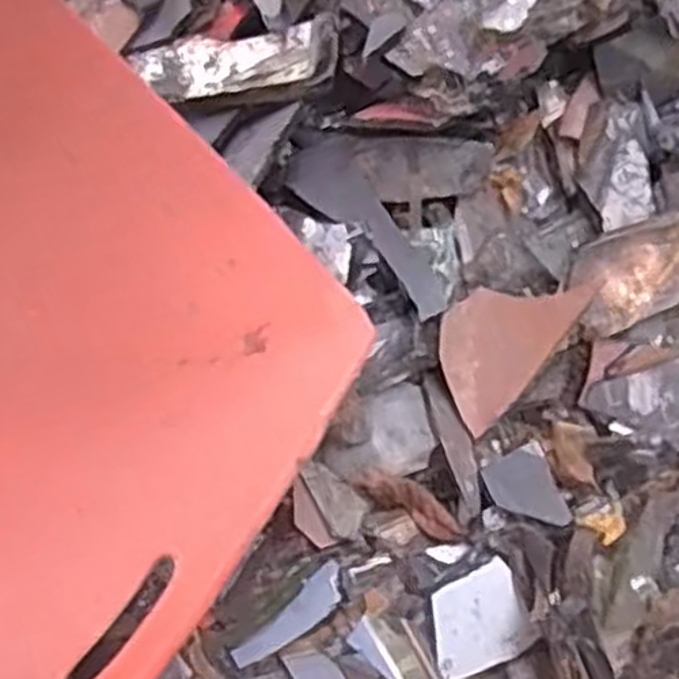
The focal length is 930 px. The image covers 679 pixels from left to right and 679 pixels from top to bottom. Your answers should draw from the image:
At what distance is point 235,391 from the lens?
1.614 ft

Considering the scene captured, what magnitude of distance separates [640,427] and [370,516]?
0.178m

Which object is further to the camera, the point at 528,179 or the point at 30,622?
the point at 528,179

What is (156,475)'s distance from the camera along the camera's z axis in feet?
1.624

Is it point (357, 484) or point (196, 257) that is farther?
point (357, 484)

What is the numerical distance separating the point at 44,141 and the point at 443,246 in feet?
0.931

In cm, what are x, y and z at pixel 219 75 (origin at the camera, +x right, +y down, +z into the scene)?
(-7.8, -17.0, 59.5)

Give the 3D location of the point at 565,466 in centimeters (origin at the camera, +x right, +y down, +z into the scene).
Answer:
(14.3, 8.2, 62.3)

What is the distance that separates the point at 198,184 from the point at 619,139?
11.54 inches

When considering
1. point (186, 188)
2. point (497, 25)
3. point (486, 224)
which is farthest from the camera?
point (486, 224)

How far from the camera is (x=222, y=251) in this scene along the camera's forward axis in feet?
1.592

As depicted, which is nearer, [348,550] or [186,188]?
[186,188]

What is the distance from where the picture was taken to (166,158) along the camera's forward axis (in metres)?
0.477

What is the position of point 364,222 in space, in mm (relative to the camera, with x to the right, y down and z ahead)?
(16, -79, 637)

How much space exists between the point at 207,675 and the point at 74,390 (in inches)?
8.06

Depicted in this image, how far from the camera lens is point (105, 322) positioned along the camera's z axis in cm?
50.7

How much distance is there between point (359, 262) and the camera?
25.22 inches

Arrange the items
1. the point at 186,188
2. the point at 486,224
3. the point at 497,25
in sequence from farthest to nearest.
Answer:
the point at 486,224, the point at 497,25, the point at 186,188

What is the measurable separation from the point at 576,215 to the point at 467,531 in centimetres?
21.8

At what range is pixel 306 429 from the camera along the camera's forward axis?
18.11 inches

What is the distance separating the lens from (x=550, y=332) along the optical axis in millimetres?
608

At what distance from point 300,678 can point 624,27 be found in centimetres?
45.5

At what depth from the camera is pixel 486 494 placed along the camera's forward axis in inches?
23.96
